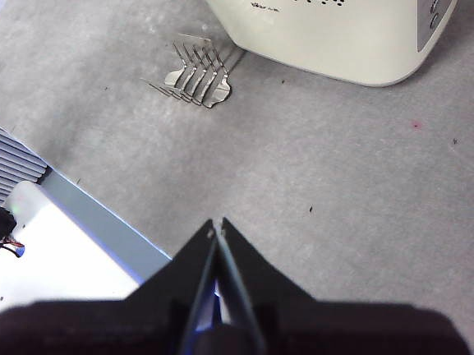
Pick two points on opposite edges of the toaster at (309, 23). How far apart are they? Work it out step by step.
Real size ≈ 24.0 cm
Opposite edges: (220, 23), (447, 23)
Size in pixels = 447 - 220 = 227 px
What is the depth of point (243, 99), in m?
0.480
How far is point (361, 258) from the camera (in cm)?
35.3
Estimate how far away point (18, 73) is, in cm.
74.5
